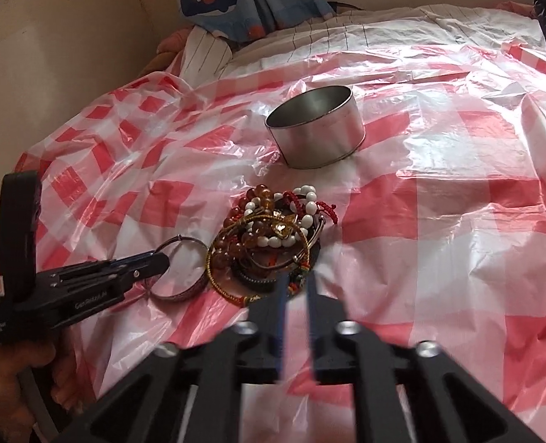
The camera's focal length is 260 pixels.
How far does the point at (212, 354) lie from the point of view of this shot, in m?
The estimated depth of the point at (212, 354) from the camera is 0.067 meters.

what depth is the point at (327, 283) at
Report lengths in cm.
The z-distance from the camera to the point at (327, 283) is 15.8 centimeters.

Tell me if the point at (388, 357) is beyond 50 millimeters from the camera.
Yes.

